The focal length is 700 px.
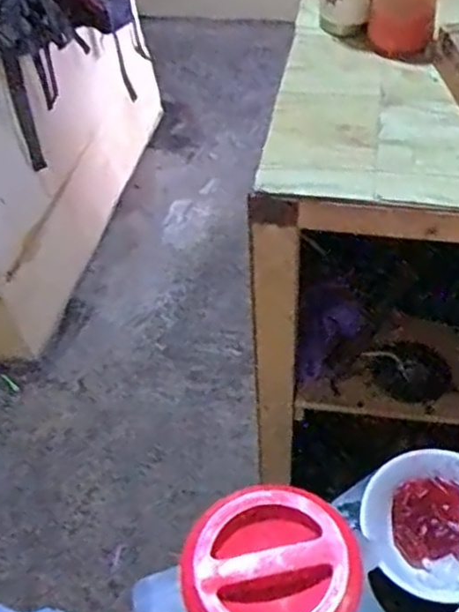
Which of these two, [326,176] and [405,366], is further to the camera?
[405,366]

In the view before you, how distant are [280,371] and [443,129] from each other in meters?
0.337

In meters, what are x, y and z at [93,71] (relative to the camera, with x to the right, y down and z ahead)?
(-0.353, -0.611, 1.872)

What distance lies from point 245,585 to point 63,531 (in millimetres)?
1208

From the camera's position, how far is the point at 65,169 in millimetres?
1978

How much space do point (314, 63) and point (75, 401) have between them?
3.965 ft

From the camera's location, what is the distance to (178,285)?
6.478ft

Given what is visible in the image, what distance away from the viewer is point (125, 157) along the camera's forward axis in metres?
2.264

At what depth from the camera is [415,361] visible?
862mm

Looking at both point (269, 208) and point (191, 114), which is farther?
point (191, 114)

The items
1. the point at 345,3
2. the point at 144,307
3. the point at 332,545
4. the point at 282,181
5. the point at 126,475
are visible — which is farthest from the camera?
the point at 144,307

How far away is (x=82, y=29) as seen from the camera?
5.466 ft

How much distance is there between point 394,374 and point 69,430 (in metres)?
1.082

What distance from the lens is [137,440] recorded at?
67.10 inches

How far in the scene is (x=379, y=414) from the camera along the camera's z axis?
2.856 feet

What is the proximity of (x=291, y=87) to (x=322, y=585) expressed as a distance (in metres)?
0.507

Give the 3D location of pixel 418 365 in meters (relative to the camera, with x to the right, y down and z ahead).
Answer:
(0.237, 0.074, 0.860)

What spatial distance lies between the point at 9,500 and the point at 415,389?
1.173 m

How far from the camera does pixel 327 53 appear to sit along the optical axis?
2.544ft

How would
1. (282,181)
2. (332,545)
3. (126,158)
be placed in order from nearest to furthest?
1. (332,545)
2. (282,181)
3. (126,158)

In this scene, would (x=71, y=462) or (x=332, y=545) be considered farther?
(x=71, y=462)

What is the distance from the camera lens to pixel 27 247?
1.926 meters

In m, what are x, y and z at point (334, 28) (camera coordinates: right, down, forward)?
(0.124, -0.325, 0.828)
